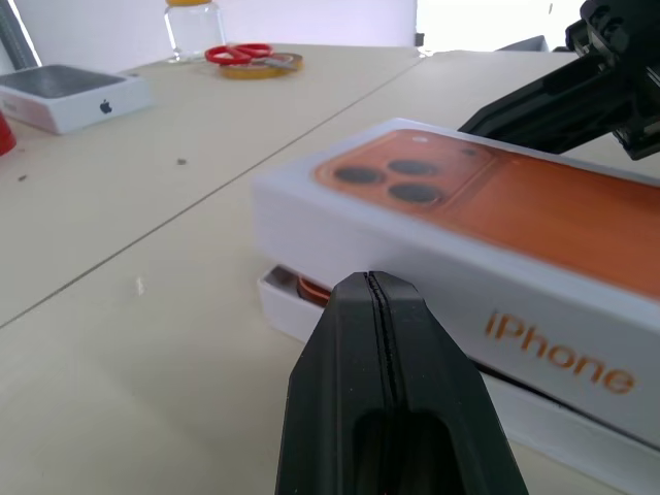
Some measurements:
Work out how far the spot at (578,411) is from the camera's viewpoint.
About 0.09 m.

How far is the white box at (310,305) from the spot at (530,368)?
About 0.06 m.

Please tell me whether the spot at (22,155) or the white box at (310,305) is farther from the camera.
The spot at (22,155).

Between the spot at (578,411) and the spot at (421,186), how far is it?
About 0.07 m.

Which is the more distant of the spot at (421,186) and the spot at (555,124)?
The spot at (555,124).

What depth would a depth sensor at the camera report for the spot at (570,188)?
About 0.13 m.

